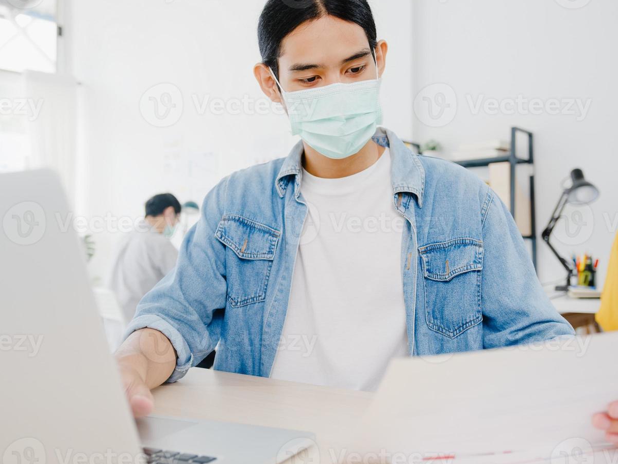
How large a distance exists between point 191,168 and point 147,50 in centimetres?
118

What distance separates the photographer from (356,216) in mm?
1300

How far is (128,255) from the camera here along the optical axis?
143 inches

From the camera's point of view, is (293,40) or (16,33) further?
(16,33)

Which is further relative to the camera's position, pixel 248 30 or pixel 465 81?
pixel 248 30

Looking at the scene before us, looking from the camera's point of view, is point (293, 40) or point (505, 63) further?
point (505, 63)

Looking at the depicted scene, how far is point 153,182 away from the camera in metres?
5.17

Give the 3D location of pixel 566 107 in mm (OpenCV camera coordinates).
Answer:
(1451, -706, 3508)

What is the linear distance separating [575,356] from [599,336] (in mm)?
28

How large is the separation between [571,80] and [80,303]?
3589 mm

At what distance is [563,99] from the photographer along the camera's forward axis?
11.5 ft

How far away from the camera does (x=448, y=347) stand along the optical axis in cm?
119

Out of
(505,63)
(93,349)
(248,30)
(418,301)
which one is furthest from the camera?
(248,30)

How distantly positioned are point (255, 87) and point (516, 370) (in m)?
4.27

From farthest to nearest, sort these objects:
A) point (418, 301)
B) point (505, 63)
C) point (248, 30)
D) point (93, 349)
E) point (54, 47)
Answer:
1. point (54, 47)
2. point (248, 30)
3. point (505, 63)
4. point (418, 301)
5. point (93, 349)

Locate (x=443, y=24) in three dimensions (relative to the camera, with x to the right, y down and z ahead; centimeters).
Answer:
(85, -132, 389)

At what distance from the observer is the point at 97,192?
5587 mm

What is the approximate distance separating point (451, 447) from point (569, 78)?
337 cm

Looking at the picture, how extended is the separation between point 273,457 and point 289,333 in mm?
637

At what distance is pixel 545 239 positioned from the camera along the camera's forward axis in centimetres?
337

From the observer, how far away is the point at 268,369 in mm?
1250

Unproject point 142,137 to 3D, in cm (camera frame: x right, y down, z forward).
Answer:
(-148, -84, 523)

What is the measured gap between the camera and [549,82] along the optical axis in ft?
11.7
